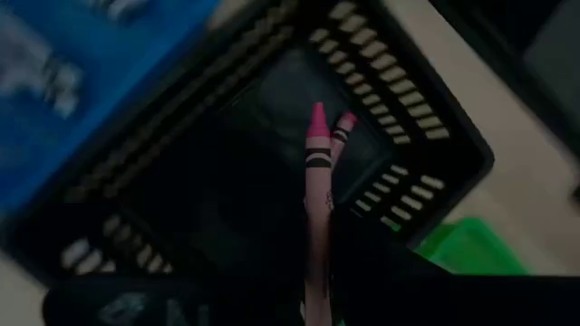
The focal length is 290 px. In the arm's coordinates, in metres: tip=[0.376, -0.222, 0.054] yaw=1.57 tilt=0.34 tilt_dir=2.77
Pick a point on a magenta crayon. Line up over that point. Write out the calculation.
Magenta crayon: pixel (319, 158)
Going straight down, the gripper lands at: (298, 197)
Gap right in the image ~ -0.002 m
Gap up in the image ~ 0.022 m
Image right, in the arm's axes = (cos(yaw), sin(yaw)) = (cos(1.57), sin(1.57)) = (0.001, 1.000)
Image up, in the arm's axes = (-sin(yaw), cos(yaw)) = (-1.000, 0.001)
Move = gap right * image right + gap up * image up = -0.002 * (0.001, 1.000) + 0.022 * (-1.000, 0.001) = (-0.022, -0.002) m
Goal = tip + move = (0.376, -0.222) + (-0.022, -0.002) = (0.354, -0.224) m
Distance to move = sqrt((-0.022)**2 + (-0.002)**2) = 0.022 m
Already lined up (within 0.02 m)? 0.022 >= 0.02, so no
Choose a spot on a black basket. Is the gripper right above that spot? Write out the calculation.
Black basket: pixel (159, 179)
Going straight down, the gripper lands at: (298, 197)
Gap right in the image ~ -0.072 m
Gap up in the image ~ 0.011 m
Image right, in the arm's axes = (cos(yaw), sin(yaw)) = (cos(1.57), sin(1.57)) = (0.001, 1.000)
Image up, in the arm's axes = (-sin(yaw), cos(yaw)) = (-1.000, 0.001)
Move = gap right * image right + gap up * image up = -0.072 * (0.001, 1.000) + 0.011 * (-1.000, 0.001) = (-0.011, -0.072) m
Goal = tip + move = (0.376, -0.222) + (-0.011, -0.072) = (0.365, -0.294) m
Distance to move = sqrt((-0.011)**2 + (-0.072)**2) = 0.073 m
Lined up (within 0.02 m)? 0.073 >= 0.02, so no
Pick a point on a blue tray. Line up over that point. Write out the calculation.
Blue tray: pixel (123, 54)
Going straight down, the gripper lands at: (298, 197)
Gap right in the image ~ -0.086 m
Gap up in the image ~ 0.072 m
Image right, in the arm's axes = (cos(yaw), sin(yaw)) = (cos(1.57), sin(1.57)) = (0.001, 1.000)
Image up, in the arm's axes = (-sin(yaw), cos(yaw)) = (-1.000, 0.001)
Move = gap right * image right + gap up * image up = -0.086 * (0.001, 1.000) + 0.072 * (-1.000, 0.001) = (-0.072, -0.086) m
Goal = tip + move = (0.376, -0.222) + (-0.072, -0.086) = (0.304, -0.308) m
Distance to move = sqrt((-0.072)**2 + (-0.086)**2) = 0.112 m
Already lined up (within 0.02 m)? 0.112 >= 0.02, so no
